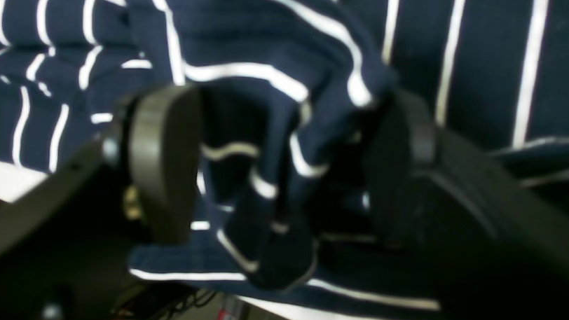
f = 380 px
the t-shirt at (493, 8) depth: 12.7 centimeters
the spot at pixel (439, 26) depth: 12.9 centimeters
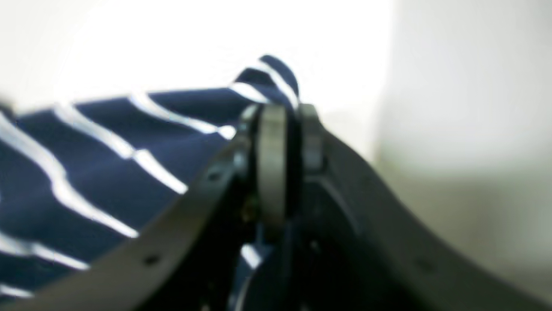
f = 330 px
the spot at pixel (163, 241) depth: 6.5 centimeters
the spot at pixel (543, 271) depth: 22.9 centimeters
